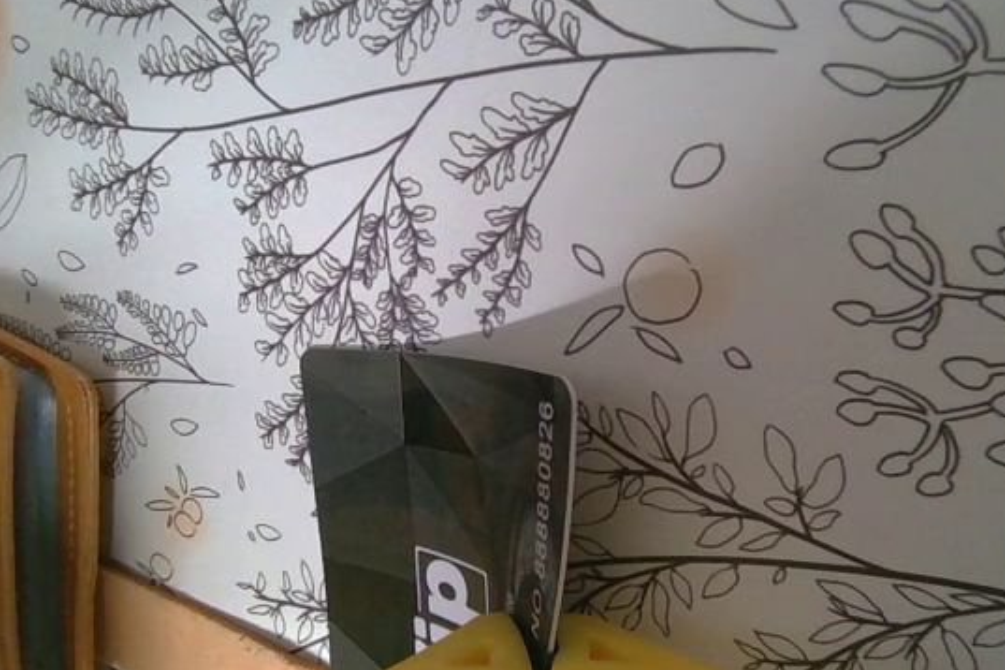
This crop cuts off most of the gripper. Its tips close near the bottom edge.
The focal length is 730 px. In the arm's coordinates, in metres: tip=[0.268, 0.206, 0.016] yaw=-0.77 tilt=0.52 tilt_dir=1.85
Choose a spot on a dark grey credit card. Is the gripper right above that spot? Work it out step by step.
Dark grey credit card: at (442, 455)
Going straight down, the gripper lands at: (561, 627)
Offset right in the image ≈ -0.014 m
Offset up in the image ≈ 0.024 m
Image right, in the arm's axes = (cos(yaw), sin(yaw)) = (cos(-0.77), sin(-0.77)) = (0.718, -0.696)
Image up, in the arm's axes = (-sin(yaw), cos(yaw)) = (0.696, 0.718)
Move = offset right × image right + offset up × image up = -0.014 × (0.718, -0.696) + 0.024 × (0.696, 0.718) = (0.007, 0.027) m
Target = tip + move = (0.268, 0.206) + (0.007, 0.027) = (0.275, 0.233) m
Distance to move = √(0.007² + 0.027²) = 0.028 m
Lined up (within 0.02 m)? 0.028 ≥ 0.02, so no
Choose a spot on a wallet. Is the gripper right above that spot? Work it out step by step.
Wallet: at (27, 609)
Going straight down, the gripper lands at: (561, 627)
Offset right in the image ≈ -0.102 m
Offset up in the image ≈ -0.014 m (measured parallel to the ground, though from here the point appears above the landing spot)
Image right, in the arm's axes = (cos(yaw), sin(yaw)) = (cos(-0.77), sin(-0.77)) = (0.718, -0.696)
Image up, in the arm's axes = (-sin(yaw), cos(yaw)) = (0.696, 0.718)
Move = offset right × image right + offset up × image up = -0.102 × (0.718, -0.696) + (-0.014) × (0.696, 0.718) = (-0.083, 0.061) m
Target = tip + move = (0.268, 0.206) + (-0.083, 0.061) = (0.185, 0.267) m
Distance to move = √((-0.083)² + 0.061²) = 0.103 m
Lined up (within 0.02 m)? 0.103 ≥ 0.02, so no
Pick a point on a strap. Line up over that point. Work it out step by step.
Strap: at (193, 655)
Going straight down, the gripper lands at: (561, 627)
Offset right in the image ≈ -0.074 m
Offset up in the image ≈ -0.023 m
Image right, in the arm's axes = (cos(yaw), sin(yaw)) = (cos(-0.77), sin(-0.77)) = (0.718, -0.696)
Image up, in the arm's axes = (-sin(yaw), cos(yaw)) = (0.696, 0.718)
Move = offset right × image right + offset up × image up = -0.074 × (0.718, -0.696) + (-0.023) × (0.696, 0.718) = (-0.069, 0.035) m
Target = tip + move = (0.268, 0.206) + (-0.069, 0.035) = (0.199, 0.241) m
Distance to move = √((-0.069)² + 0.035²) = 0.077 m
Lined up before the move (within 0.02 m)? 0.077 ≥ 0.02, so no
